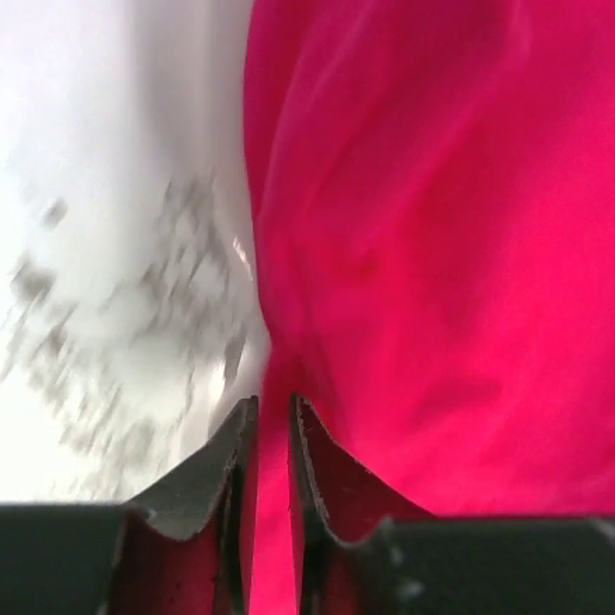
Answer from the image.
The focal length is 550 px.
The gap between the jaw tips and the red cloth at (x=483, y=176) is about 8.4 cm.
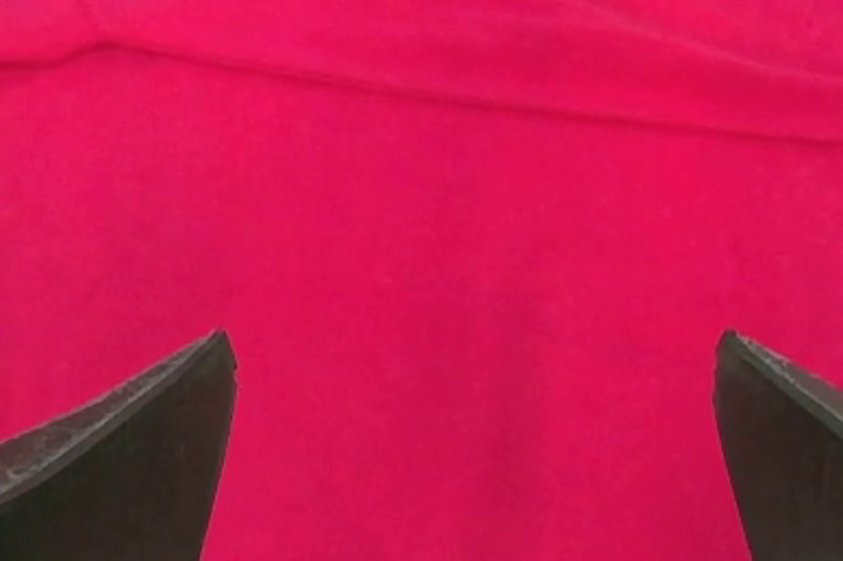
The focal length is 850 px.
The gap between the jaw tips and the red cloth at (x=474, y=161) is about 24.7 cm.
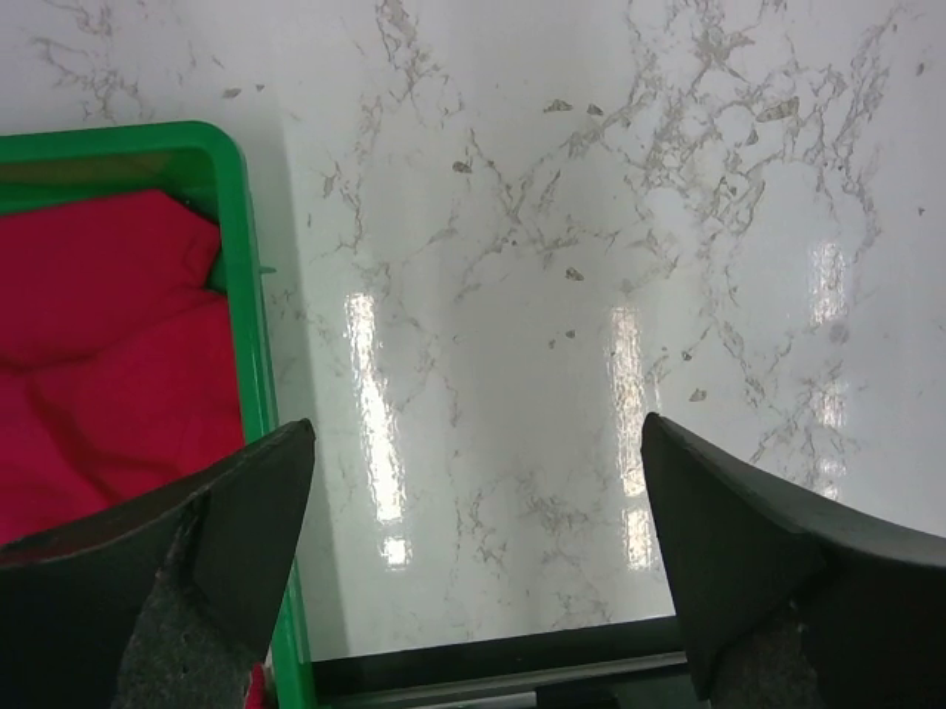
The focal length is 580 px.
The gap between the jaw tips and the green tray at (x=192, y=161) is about 20.4 cm.
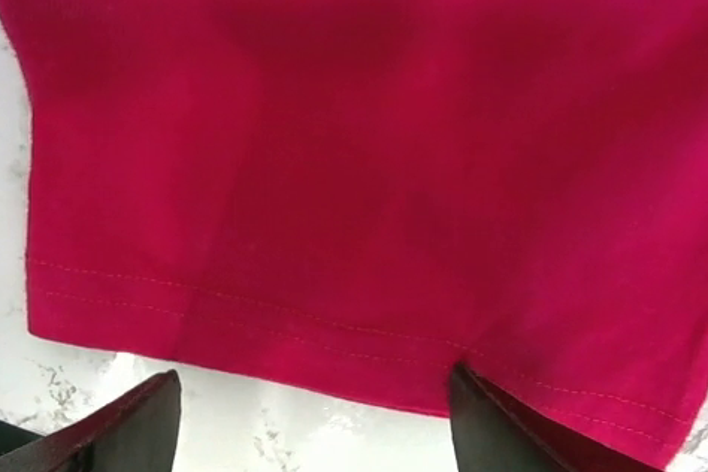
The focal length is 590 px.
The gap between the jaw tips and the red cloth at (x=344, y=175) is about 5.4 cm.
